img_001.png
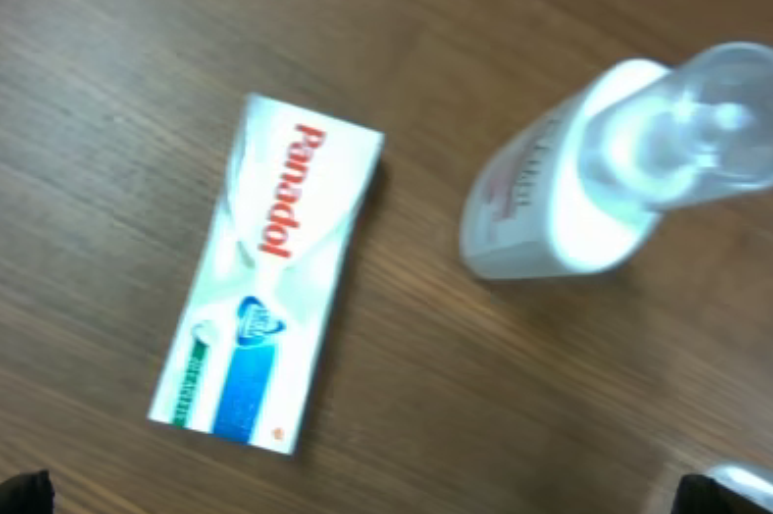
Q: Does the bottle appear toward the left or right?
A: Right
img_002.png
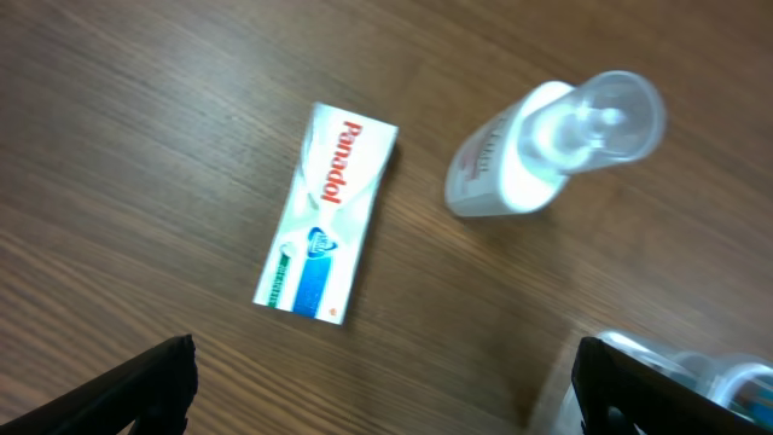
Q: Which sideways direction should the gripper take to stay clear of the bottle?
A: Left
